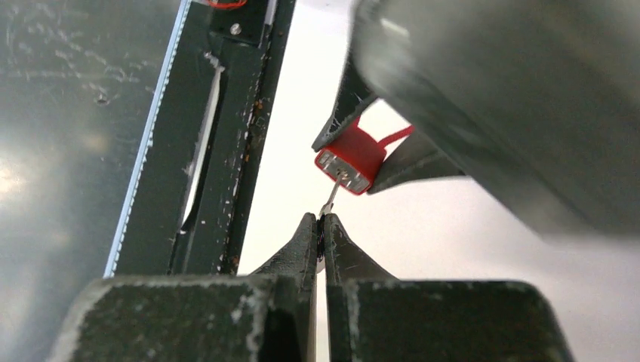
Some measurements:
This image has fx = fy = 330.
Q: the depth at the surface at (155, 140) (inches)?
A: Roughly 16.4 inches
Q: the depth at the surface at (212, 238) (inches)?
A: Roughly 16.2 inches
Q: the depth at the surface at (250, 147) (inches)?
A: Roughly 17.9 inches
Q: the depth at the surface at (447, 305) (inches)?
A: Roughly 1.3 inches
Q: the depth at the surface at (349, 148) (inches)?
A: Roughly 7.0 inches
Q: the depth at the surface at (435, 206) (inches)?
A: Roughly 19.2 inches
